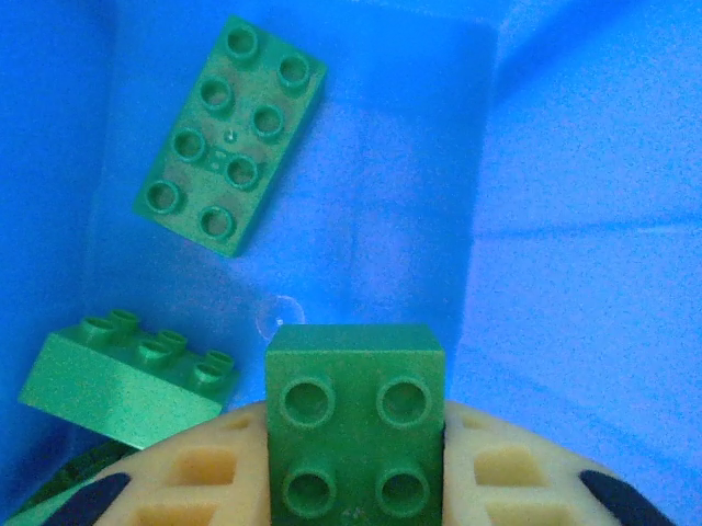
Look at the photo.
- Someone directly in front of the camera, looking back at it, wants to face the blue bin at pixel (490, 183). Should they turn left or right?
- Left
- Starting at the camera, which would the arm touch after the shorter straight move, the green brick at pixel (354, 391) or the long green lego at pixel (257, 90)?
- The green brick
